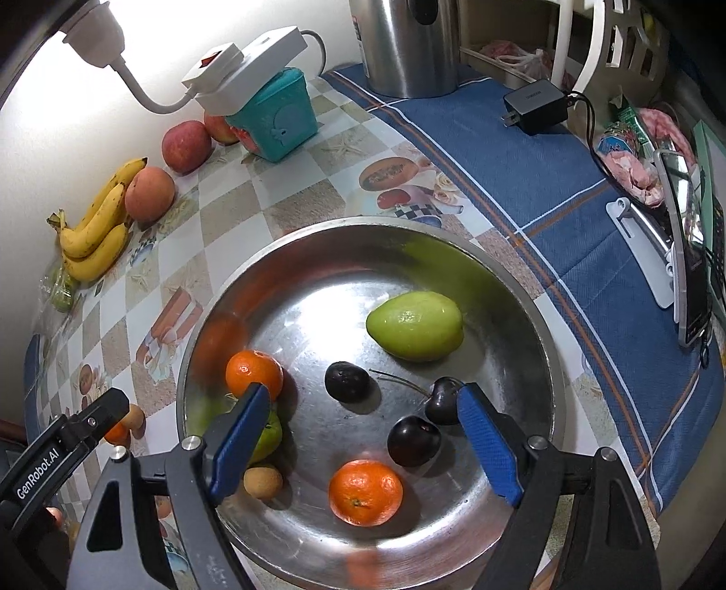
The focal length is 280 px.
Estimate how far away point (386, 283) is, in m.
0.19
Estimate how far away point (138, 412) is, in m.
0.18
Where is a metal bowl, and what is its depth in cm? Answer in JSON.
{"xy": [298, 302], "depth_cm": 19.3}
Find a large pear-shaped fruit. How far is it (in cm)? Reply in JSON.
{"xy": [419, 326], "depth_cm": 14.1}
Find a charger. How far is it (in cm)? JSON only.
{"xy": [535, 107], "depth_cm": 18.4}
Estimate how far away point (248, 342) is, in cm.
18.9
